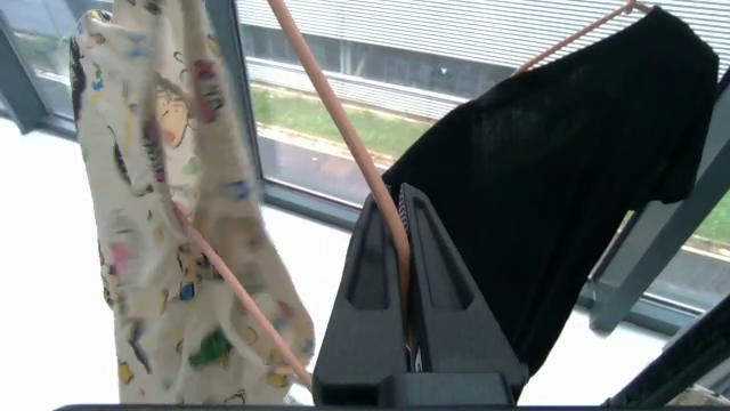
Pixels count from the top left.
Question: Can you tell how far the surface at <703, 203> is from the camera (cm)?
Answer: roughly 87.6 cm

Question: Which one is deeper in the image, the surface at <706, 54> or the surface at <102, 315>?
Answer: the surface at <102, 315>

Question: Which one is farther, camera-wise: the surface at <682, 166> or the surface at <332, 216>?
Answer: the surface at <332, 216>

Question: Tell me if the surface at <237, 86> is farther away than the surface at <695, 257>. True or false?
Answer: true

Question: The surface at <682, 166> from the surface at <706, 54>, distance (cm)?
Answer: roughly 12.6 cm

